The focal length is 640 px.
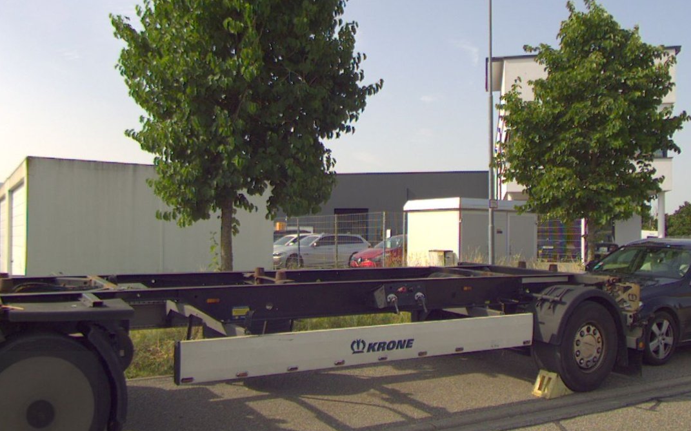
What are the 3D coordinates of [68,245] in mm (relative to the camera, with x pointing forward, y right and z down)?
(13921, -6221, 644)

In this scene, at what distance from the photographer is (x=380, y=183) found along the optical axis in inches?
2834

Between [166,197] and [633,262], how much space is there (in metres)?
7.10

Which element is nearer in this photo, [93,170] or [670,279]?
[670,279]

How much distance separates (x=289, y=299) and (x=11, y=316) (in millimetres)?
2169

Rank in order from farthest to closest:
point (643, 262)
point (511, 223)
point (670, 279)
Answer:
point (511, 223)
point (643, 262)
point (670, 279)

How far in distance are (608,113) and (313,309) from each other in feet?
24.5

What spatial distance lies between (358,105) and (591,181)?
4824 millimetres

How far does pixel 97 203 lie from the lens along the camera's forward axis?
14.3 meters

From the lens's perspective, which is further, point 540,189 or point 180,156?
point 540,189

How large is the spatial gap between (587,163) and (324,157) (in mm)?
5270

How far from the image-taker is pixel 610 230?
37.3 meters

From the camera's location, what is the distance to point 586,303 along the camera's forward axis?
6.60m

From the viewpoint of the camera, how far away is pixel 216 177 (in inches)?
289

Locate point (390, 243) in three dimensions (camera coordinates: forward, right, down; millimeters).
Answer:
(18780, 1305, 780)

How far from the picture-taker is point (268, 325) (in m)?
6.09

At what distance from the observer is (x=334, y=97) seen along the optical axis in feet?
26.5

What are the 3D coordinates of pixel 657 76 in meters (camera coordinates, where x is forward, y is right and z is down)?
(11.73, 5.57, -2.39)

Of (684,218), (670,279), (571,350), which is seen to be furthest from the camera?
(684,218)

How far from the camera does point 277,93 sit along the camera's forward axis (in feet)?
24.6

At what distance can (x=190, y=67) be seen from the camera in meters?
7.05

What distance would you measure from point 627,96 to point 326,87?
19.8 ft
